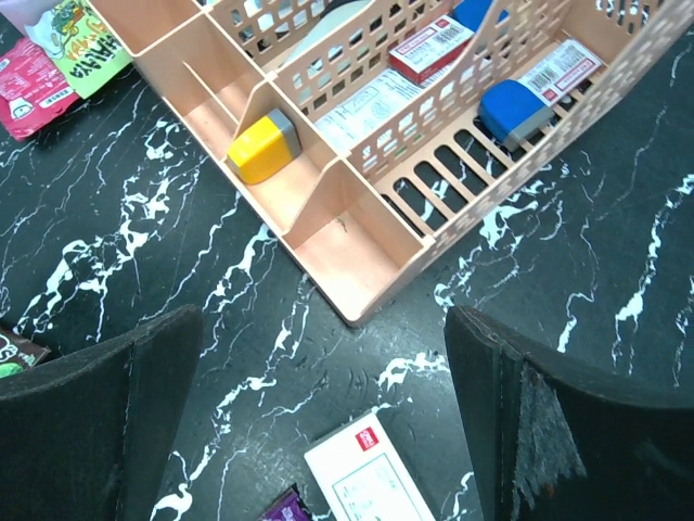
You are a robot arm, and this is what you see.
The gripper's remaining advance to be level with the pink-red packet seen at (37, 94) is 0.295 m.
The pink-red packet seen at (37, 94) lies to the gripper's left.
